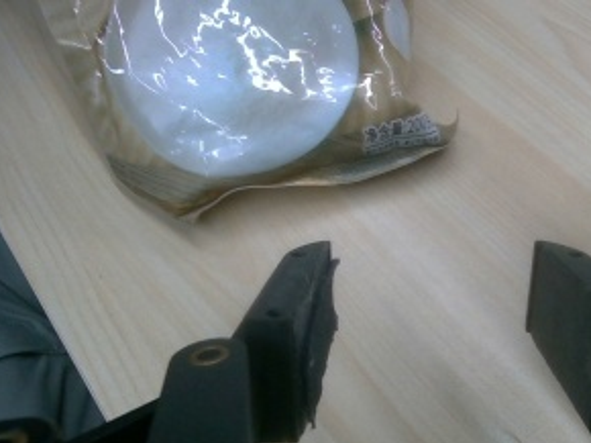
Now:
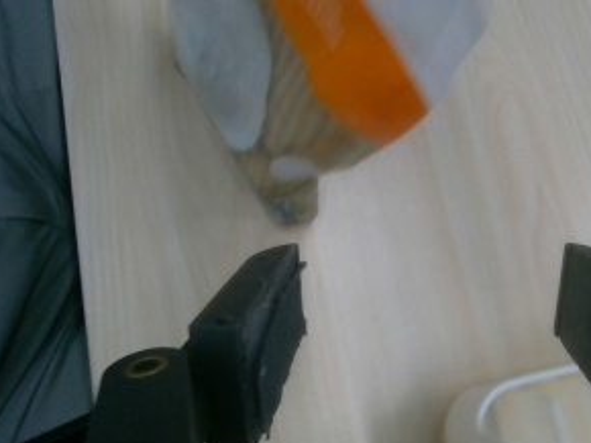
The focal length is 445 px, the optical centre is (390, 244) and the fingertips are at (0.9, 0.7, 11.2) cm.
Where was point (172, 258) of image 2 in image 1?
[177, 293]
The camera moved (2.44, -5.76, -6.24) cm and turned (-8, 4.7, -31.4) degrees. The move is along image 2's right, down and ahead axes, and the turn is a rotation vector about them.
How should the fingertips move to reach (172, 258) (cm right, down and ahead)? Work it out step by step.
Same point in image 1: (177, 293)
Lens distortion: small
Corrected for the turn = (177, 293) rotated by (8, -4.7, 31.4) degrees = (152, 100)
Disparity in y = 100 - 258 = -158 px
Pixels from centre = 100 - 244 = -144 px
Depth = (focal length * move down - pixels from centre * move ahead) / disparity = (445 * (-5.76) - (-144) * (-6.24)) / (-158) = (-2563.2 - 898.56) / (-158) = -3461.76 / (-158) = 21.9 cm
Right of the camera = (x - centre x) * depth / focal length = (172 - 390) * 21.9 / 445 = -10.7 cm
Down from the camera = (y - centre y) * depth / focal length = (258 - 244) * 21.9 / 445 = 0.7 cm
Offset = (right, down, depth) - fingertips = (-10.7, 0.7, 21.9) - (0.9, 0.7, 11.2) = (-11.6, 0.0, 10.7) cm
If I closed now, would that point be between the fingertips? no
